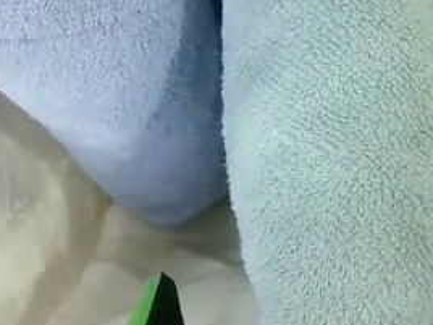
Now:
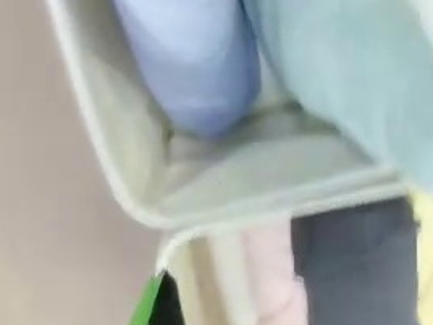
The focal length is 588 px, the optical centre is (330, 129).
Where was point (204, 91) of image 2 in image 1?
[135, 177]
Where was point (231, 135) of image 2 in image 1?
[192, 226]
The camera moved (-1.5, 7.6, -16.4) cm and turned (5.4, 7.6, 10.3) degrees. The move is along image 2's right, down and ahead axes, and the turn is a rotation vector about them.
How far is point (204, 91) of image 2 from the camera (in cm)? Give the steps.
Match in image 1: (135, 177)
Lens distortion: too large to triangulate
Depth ≈ 35.9 cm
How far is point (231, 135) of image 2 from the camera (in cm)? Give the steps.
Match in image 1: (192, 226)
Lens distortion: small
Without the rotation = (192, 226) rotated by (-5.4, -7.6, -10.3) degrees = (129, 321)
Shift in y = 321 − 135 = 186 px
Pixels from centre = 321 − 129 = 192 px
Depth = (focal length × move down − pixels from centre × move ahead) ÷ shift = (588 × 7.6 − 192 × (-16.4)) ÷ 186 = (4468.8 − (-3148.8)) ÷ 186 = 7617.6 ÷ 186 = 41.0 cm
